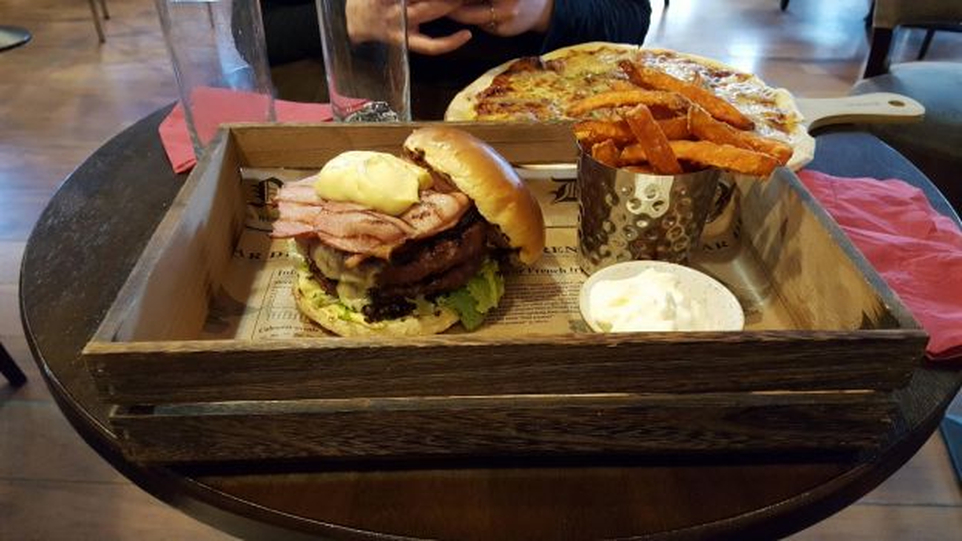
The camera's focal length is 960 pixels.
the burger at pixel (407, 235) width across (cm):
13.4
the flatbread pizza at pixel (608, 79) actual length (cm):
28.5
closest between the wooden serving crate at pixel (484, 370) and the burger at pixel (407, 235):
wooden serving crate
the wooden serving crate at pixel (484, 370) length estimate (cm):
35.1
the bottom bun at pixel (356, 319) depth value (cm):
51.5
the flatbread pizza at pixel (608, 79) z-depth (cm):
82.6
